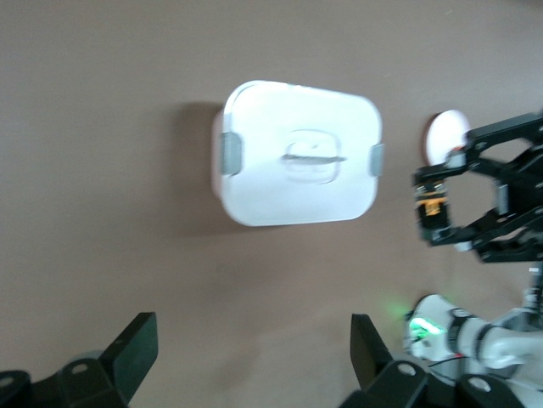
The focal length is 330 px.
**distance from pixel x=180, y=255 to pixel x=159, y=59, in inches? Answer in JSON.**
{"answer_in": 14.6}

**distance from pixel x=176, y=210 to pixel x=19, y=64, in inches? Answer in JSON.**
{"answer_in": 13.1}

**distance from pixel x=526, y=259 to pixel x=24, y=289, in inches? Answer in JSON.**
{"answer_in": 28.0}

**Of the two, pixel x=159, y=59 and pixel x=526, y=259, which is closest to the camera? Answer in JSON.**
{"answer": "pixel x=526, y=259"}

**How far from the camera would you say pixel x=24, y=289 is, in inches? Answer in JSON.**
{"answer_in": 21.4}

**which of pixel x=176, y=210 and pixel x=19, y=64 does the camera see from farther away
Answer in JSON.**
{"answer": "pixel x=176, y=210"}

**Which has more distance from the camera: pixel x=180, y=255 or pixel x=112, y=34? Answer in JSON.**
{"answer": "pixel x=180, y=255"}

